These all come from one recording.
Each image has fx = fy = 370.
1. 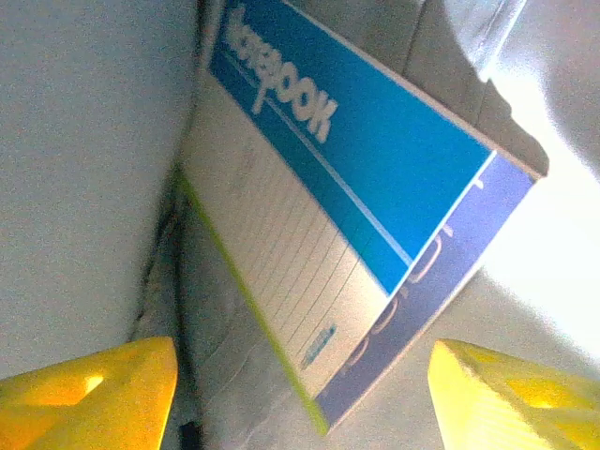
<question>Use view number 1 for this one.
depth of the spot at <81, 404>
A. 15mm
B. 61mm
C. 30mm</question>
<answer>B. 61mm</answer>
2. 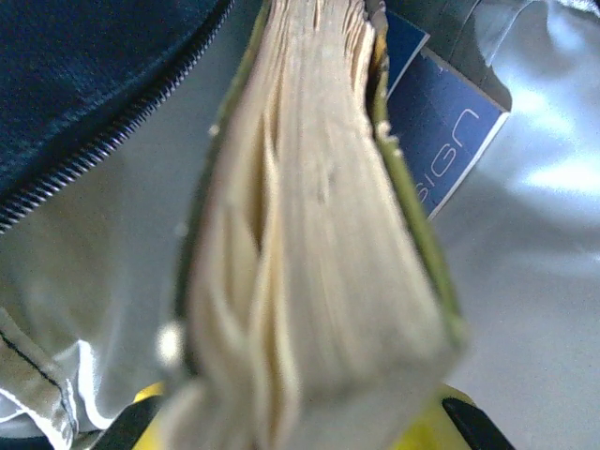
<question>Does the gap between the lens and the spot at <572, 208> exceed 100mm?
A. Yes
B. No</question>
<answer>A. Yes</answer>
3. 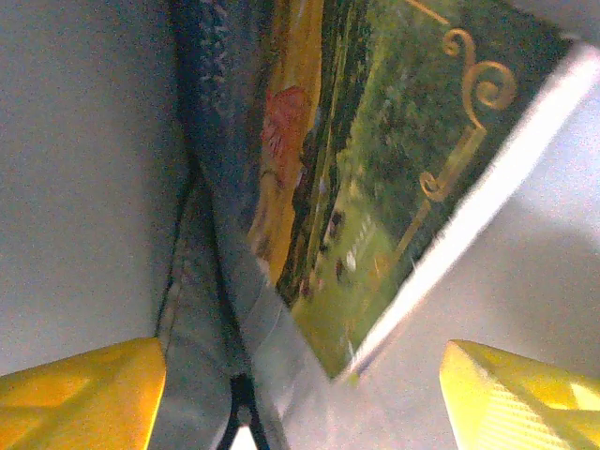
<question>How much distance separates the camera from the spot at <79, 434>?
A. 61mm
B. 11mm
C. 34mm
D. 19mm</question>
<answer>A. 61mm</answer>
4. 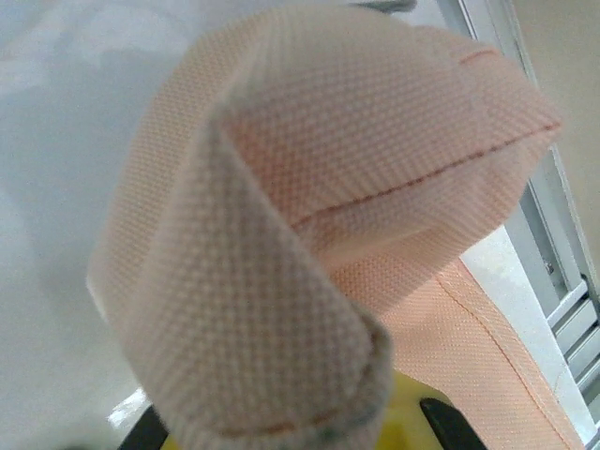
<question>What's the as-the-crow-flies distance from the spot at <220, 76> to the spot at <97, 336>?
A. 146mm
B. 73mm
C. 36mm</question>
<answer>B. 73mm</answer>
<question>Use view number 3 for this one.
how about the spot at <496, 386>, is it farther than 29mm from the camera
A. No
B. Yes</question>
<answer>B. Yes</answer>
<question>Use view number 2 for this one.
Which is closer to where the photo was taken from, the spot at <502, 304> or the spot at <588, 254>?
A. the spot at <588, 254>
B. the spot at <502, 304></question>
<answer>A. the spot at <588, 254></answer>
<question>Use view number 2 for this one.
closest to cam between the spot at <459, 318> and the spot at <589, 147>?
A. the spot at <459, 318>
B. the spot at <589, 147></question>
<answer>B. the spot at <589, 147></answer>
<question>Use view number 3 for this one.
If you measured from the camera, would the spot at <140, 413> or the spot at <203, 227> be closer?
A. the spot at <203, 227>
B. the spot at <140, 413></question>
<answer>B. the spot at <140, 413></answer>
